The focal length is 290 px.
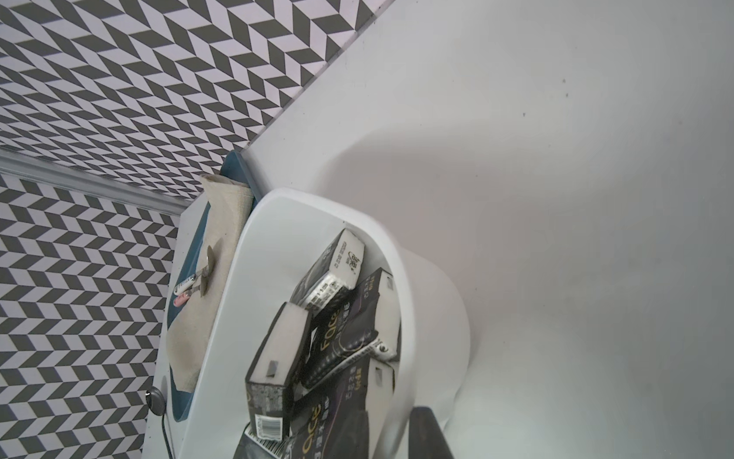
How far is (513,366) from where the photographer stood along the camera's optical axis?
4.90 inches

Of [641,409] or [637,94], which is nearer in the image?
[641,409]

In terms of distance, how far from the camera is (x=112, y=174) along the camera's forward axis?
544 millimetres

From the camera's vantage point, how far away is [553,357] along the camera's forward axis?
0.382ft

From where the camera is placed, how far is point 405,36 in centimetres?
22.9

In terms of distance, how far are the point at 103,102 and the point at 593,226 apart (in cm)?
51.2

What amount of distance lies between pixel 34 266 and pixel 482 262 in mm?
753

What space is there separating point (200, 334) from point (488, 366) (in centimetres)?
35.4

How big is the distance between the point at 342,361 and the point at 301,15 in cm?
27.1

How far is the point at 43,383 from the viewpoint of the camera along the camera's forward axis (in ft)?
1.611

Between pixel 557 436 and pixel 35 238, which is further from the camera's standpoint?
pixel 35 238

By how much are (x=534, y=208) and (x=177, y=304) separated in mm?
536

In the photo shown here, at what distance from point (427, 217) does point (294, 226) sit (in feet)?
0.293

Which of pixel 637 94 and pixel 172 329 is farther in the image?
pixel 172 329

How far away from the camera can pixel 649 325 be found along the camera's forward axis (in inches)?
4.00

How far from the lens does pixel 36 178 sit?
20.54 inches

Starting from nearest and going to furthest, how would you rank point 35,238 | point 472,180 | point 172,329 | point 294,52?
point 472,180, point 294,52, point 172,329, point 35,238

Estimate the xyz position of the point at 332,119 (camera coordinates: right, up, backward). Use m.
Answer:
(-0.031, 0.093, -0.271)

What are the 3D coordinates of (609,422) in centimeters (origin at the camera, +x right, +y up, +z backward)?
(8.6, -6.4, -10.1)

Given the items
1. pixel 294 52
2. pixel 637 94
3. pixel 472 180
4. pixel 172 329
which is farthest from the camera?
pixel 172 329

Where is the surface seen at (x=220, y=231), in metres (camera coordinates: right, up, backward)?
(-0.190, -0.003, -0.374)

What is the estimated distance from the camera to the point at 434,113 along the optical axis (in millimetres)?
193

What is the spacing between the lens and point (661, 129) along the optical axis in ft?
0.374
